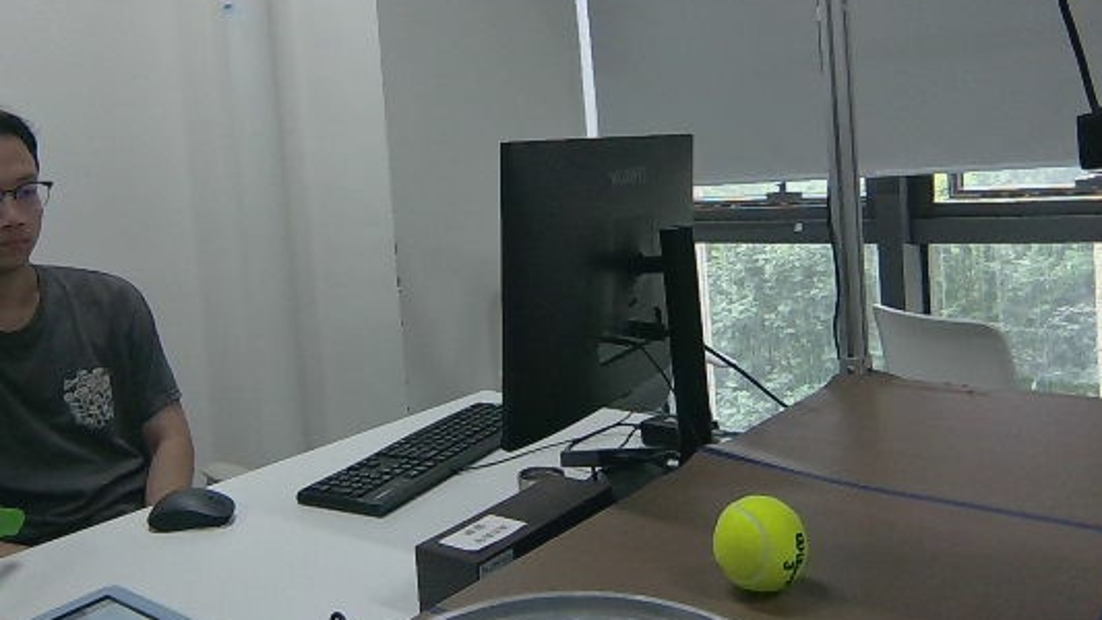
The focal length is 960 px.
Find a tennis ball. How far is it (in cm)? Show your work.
Pixel: (759, 542)
Endpoints: (760, 497), (760, 592)
Size in the image = 592 - 497 = 95 px
Physical size: about 6.6 cm
Distance = focal length * physical size / size in the image = 960 * 6.6 / 95 = 66.7 cm
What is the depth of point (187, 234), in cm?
257.9
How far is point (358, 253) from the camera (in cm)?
239.1
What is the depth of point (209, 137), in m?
2.56
